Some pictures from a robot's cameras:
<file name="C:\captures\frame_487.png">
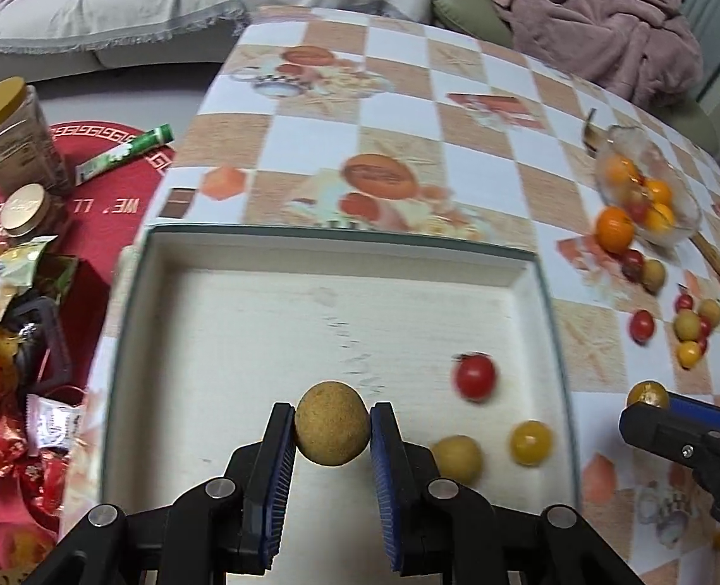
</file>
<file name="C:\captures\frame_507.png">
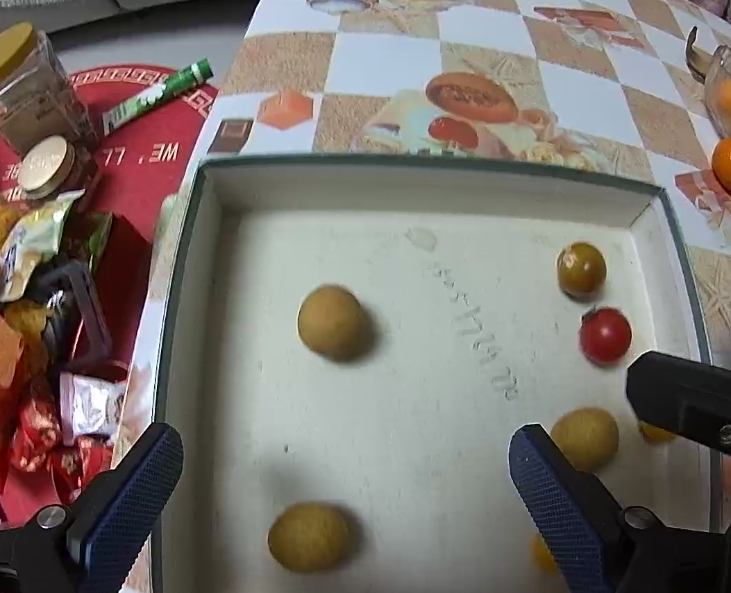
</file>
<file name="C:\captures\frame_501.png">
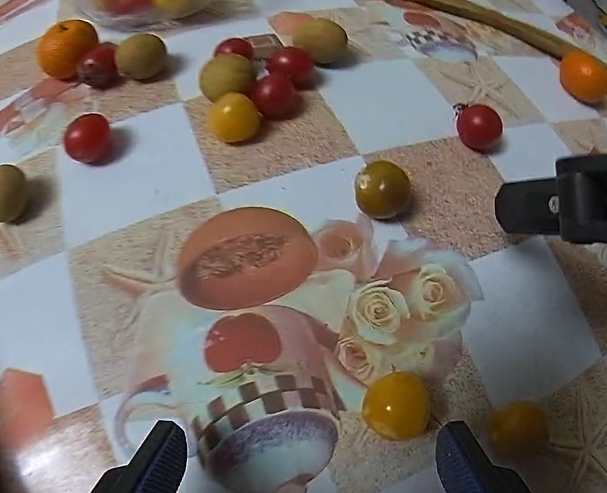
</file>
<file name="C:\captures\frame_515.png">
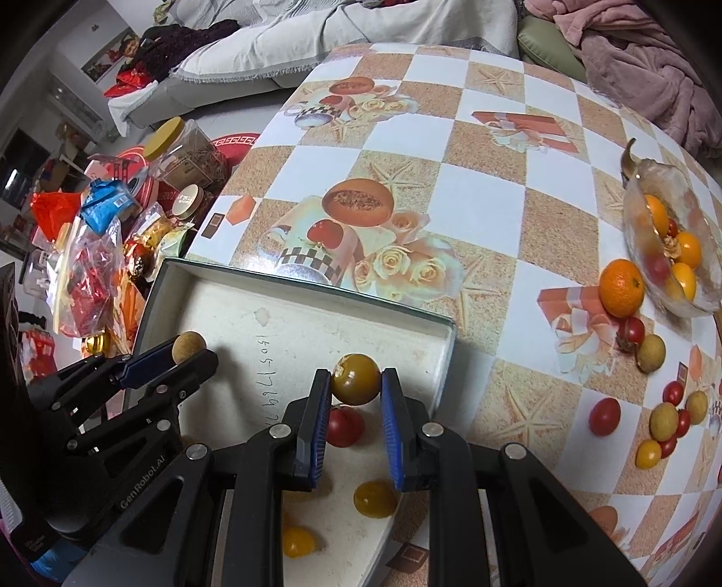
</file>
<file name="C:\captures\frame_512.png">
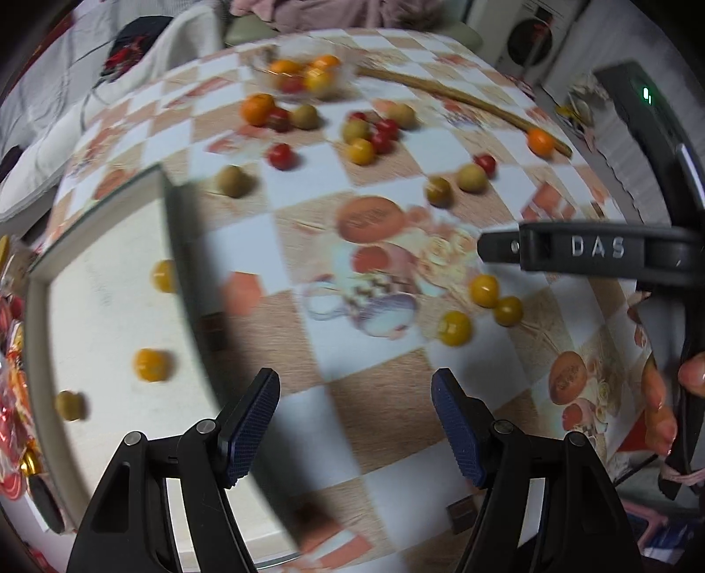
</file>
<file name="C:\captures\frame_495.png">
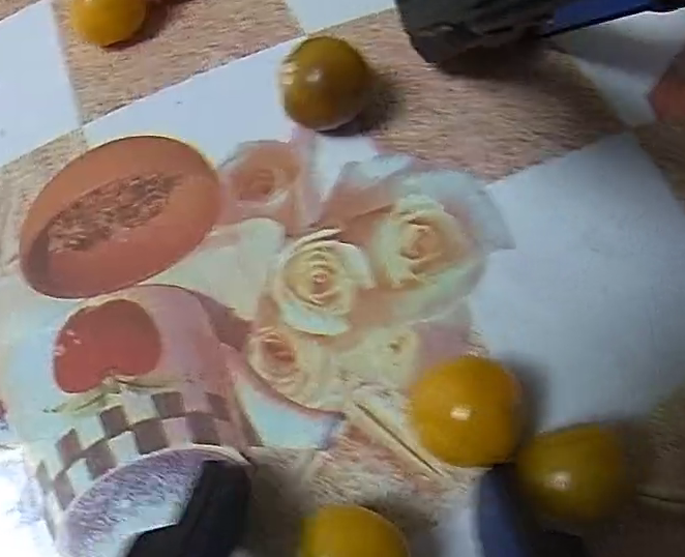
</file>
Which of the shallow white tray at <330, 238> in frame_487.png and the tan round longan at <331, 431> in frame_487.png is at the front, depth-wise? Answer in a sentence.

The tan round longan is closer to the camera.

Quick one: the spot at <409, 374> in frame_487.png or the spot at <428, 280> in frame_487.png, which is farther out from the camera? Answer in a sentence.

That's the spot at <428, 280> in frame_487.png.

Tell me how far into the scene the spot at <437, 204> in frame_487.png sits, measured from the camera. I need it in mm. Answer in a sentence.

I'd say 256 mm.

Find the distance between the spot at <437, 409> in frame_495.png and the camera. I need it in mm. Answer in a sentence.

The camera is 115 mm from the spot at <437, 409> in frame_495.png.

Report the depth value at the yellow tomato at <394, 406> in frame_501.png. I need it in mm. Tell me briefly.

Somewhere near 120 mm.

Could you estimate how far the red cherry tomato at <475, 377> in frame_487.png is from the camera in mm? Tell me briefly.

Approximately 177 mm.

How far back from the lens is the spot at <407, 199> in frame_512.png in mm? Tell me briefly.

Around 200 mm.

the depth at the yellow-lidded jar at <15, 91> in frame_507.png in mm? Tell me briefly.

Around 300 mm.

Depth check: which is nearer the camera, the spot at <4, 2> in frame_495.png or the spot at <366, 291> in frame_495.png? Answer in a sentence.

The spot at <366, 291> in frame_495.png is in front.

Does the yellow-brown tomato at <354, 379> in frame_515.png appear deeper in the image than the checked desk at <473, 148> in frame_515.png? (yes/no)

No.

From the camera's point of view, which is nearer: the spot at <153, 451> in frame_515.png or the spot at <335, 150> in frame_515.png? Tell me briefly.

Closer: the spot at <153, 451> in frame_515.png

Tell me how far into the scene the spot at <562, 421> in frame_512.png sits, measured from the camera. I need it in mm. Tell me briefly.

About 154 mm from the camera.

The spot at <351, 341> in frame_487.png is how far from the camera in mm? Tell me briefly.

Depth: 194 mm.

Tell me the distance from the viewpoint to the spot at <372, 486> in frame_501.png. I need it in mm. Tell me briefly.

Roughly 121 mm.

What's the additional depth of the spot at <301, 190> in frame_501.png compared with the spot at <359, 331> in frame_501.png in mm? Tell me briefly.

Roughly 28 mm.

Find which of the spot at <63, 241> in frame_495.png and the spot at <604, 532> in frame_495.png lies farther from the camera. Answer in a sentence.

It's the spot at <63, 241> in frame_495.png.

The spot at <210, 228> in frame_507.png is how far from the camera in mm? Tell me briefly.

About 167 mm.

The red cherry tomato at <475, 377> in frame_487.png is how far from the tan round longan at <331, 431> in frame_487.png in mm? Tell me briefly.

About 97 mm.

